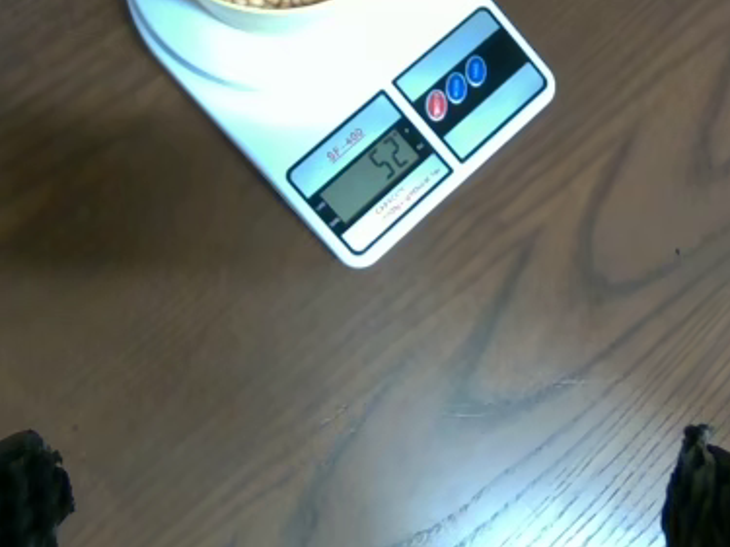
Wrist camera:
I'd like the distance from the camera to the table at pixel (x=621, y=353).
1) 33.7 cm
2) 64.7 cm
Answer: 1
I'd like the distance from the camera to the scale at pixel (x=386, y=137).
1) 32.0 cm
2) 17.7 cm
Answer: 1
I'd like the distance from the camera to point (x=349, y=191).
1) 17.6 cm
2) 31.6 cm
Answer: 2
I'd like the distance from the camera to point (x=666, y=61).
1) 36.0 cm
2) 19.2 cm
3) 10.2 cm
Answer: 1
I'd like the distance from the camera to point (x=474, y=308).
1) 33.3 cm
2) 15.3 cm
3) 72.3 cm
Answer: 1
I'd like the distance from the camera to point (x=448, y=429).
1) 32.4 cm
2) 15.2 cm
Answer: 1
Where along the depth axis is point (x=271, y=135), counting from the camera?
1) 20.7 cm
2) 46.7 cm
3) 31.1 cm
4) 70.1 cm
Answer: 3
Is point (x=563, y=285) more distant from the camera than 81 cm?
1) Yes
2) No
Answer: 2
